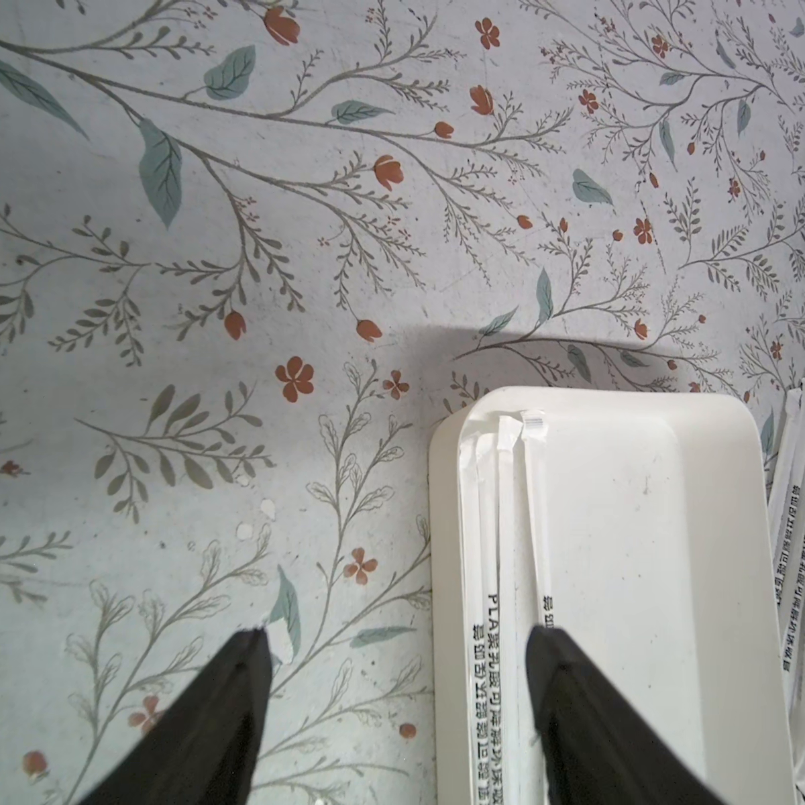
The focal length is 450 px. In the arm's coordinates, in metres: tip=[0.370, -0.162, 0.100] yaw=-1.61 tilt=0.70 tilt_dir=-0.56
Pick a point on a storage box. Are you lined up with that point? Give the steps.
Storage box: at (653, 467)
Spot straight below the gripper: (323, 560)
Gap right in the image ≈ 0.183 m
Gap up in the image ≈ 0.033 m
Image right, in the arm's axes = (cos(yaw), sin(yaw)) = (cos(-1.61), sin(-1.61)) = (-0.039, -0.999)
Image up, in the arm's axes = (-sin(yaw), cos(yaw)) = (0.999, -0.039)
Move = gap right × image right + gap up × image up = 0.183 × (-0.039, -0.999) + 0.033 × (0.999, -0.039) = (0.026, -0.184) m
Target = tip + move = (0.370, -0.162) + (0.026, -0.184) = (0.396, -0.346) m
Length of the move = √(0.026² + (-0.184)²) = 0.186 m
Lined up (within 0.02 m)? 0.186 ≥ 0.02, so no
